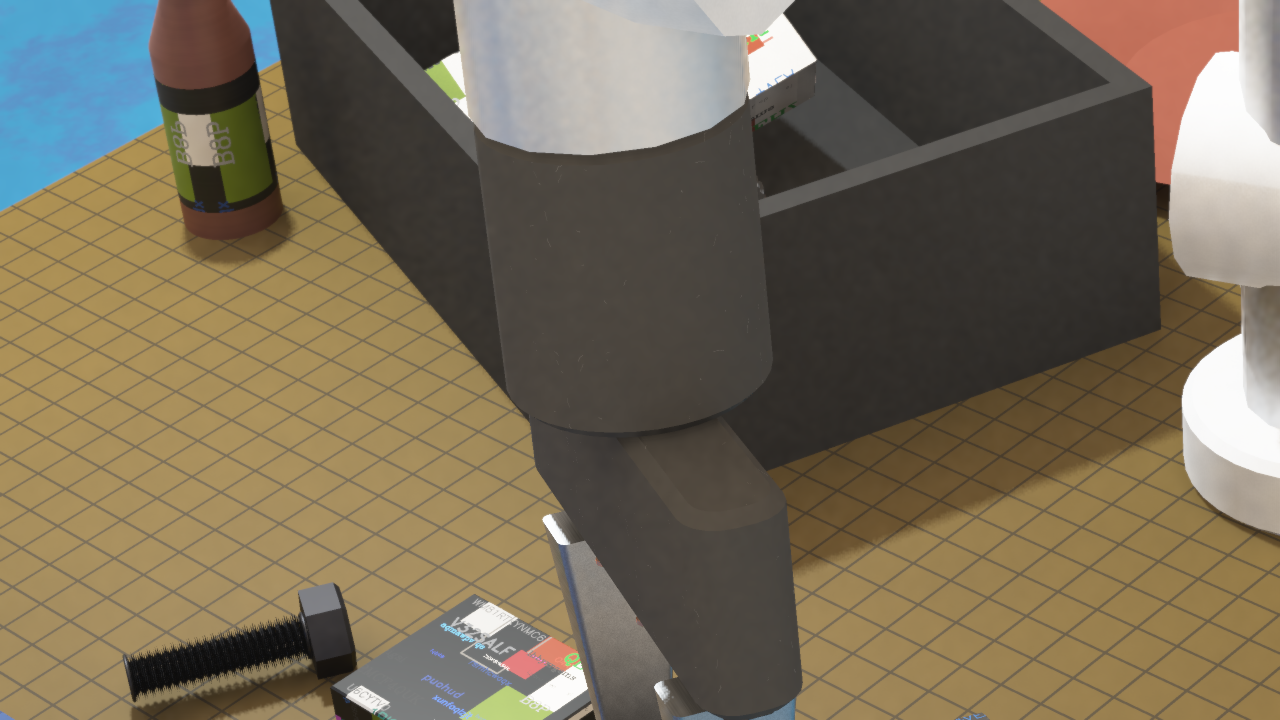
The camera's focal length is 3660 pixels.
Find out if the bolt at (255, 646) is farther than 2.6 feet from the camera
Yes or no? Yes.
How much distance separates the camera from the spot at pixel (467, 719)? Approximately 4.5 feet.
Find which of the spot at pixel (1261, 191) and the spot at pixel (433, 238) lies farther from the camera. The spot at pixel (433, 238).
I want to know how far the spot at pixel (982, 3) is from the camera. Approximately 5.3 feet.
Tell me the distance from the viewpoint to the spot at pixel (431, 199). Approximately 5.3 feet.
